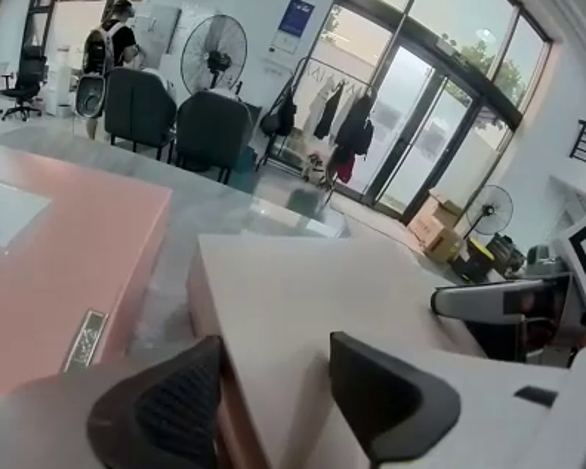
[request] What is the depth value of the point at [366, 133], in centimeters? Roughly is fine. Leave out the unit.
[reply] 250
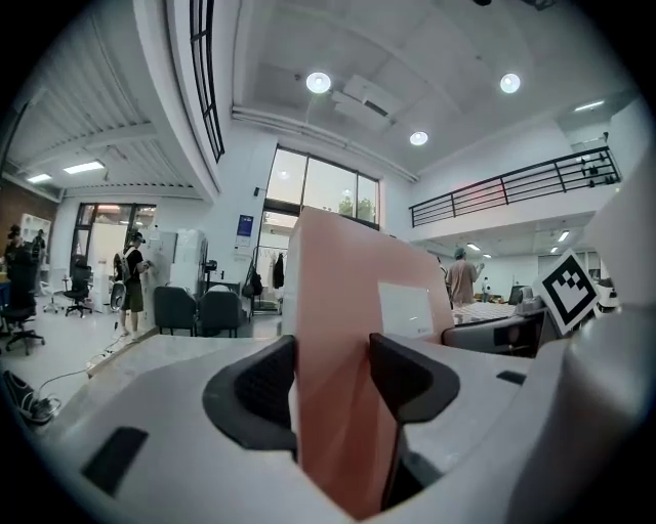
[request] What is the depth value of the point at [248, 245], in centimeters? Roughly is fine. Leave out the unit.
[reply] 297
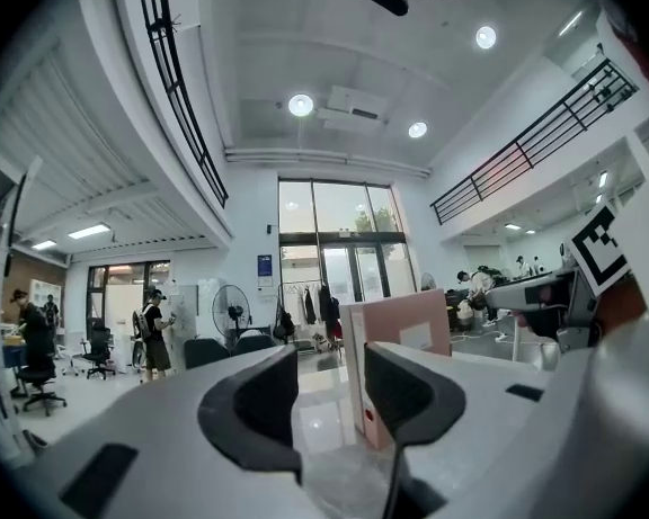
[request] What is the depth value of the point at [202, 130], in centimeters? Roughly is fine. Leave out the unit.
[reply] 220
